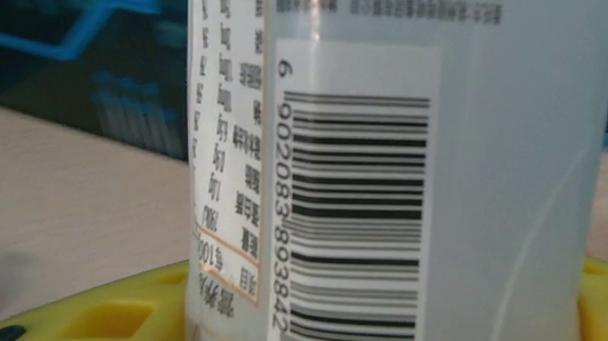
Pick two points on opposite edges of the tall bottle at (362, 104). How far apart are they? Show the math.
True size ≈ 6.0 cm
Endpoints: (189, 104), (607, 106)
Size in pixels = √((607 - 189)² + (106 - 104)²) = 418 px
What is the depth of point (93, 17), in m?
0.558
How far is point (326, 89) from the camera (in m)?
0.050
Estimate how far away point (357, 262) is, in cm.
5.3
